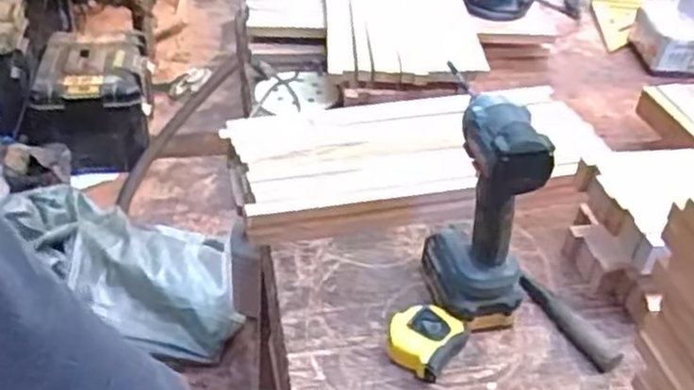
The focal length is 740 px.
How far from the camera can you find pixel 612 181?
96.1cm

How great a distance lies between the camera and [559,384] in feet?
2.464

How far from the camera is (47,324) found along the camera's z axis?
271mm

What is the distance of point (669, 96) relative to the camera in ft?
3.521

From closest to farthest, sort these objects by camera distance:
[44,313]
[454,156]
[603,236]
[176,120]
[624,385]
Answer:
[44,313] < [624,385] < [603,236] < [454,156] < [176,120]

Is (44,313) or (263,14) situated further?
(263,14)

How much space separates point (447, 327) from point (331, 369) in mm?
125

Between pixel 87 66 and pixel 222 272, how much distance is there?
103.3 cm

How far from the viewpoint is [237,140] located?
0.934 meters

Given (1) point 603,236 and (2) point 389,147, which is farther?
(2) point 389,147

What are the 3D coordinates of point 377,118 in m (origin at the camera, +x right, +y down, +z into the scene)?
(0.041, -0.103, 0.997)

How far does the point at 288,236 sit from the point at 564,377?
34.1cm

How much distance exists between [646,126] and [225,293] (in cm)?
112.4

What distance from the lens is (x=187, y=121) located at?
112.32 inches

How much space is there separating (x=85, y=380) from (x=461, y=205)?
68.5 centimetres

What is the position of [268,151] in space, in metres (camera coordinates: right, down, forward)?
(-0.099, -0.055, 0.935)

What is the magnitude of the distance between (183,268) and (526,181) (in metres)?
1.415

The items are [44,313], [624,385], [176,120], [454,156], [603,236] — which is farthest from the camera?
[176,120]

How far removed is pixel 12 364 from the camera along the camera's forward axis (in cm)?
25.3

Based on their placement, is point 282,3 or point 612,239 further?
point 282,3

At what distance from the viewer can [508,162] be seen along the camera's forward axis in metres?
0.657

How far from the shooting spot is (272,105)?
1.121 metres

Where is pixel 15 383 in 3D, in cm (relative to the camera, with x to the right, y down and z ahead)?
(-11.3, 6.5, 25.4)
